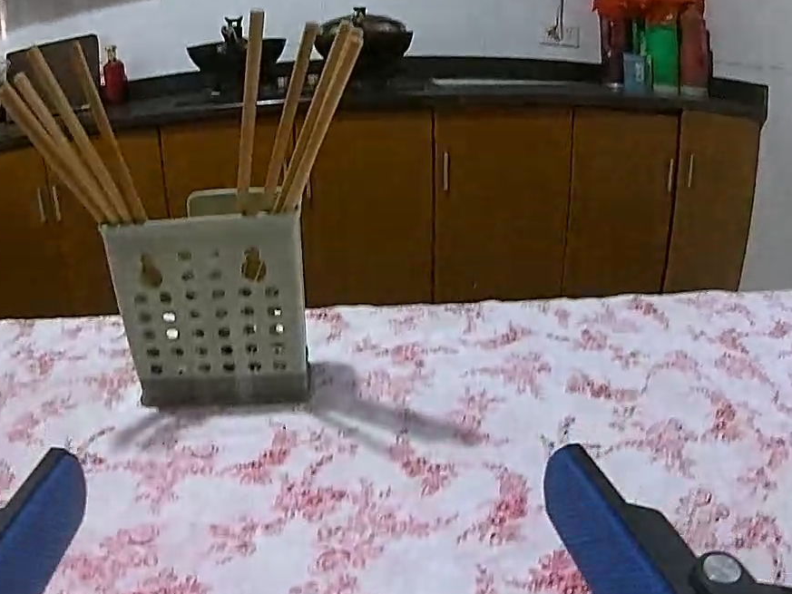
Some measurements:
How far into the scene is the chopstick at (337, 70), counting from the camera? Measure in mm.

283

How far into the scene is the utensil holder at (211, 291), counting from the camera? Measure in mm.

370

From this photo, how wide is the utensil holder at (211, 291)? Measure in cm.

13.0

